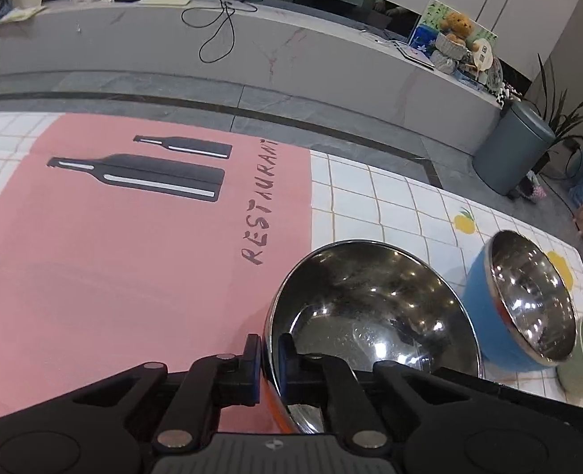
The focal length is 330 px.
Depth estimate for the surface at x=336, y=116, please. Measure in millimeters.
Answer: Approximately 1266 millimeters.
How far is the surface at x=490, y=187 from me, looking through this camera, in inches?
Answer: That's 52.0 inches.
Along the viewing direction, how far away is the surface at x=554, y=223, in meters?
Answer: About 1.387 meters.
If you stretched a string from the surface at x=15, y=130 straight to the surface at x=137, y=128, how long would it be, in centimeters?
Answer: Looks like 16.2 centimeters.
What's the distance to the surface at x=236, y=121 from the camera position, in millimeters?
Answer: Estimated at 1072 millimeters.
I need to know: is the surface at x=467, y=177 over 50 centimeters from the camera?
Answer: Yes.
